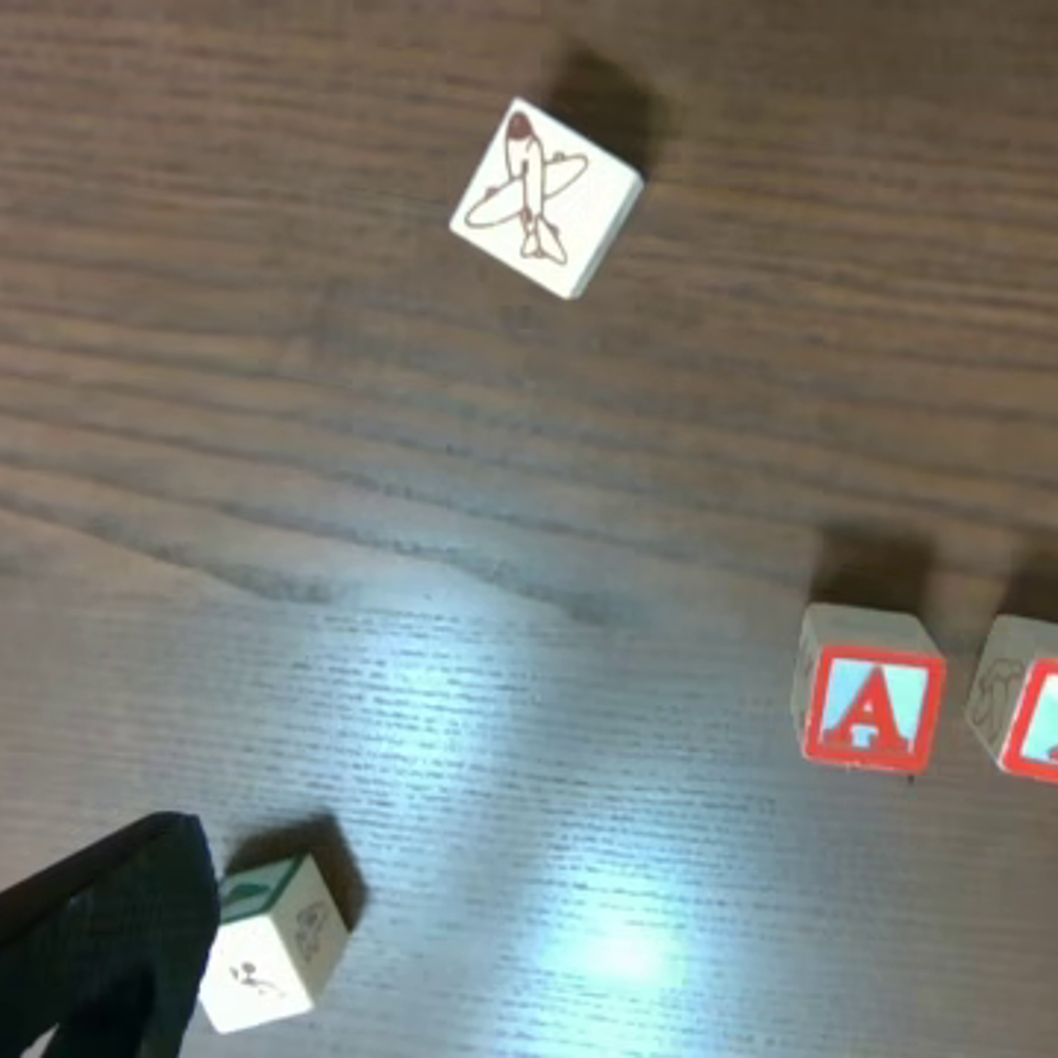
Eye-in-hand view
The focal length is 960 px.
<question>Suppose the picture is spun 180°: on which side of the plain white cube at x=277, y=941 does the block at x=553, y=192 land, left or right?</question>
<answer>Left</answer>
<question>Rejecting the object shown lower in the frame, which of the plain white cube at x=277, y=941 or the block at x=553, y=192 would be chosen?</question>
<answer>The block</answer>
<question>If the plain white cube at x=277, y=941 gets towed away from the middle of the image, which side goes first, right or left?</question>
<answer>Left</answer>
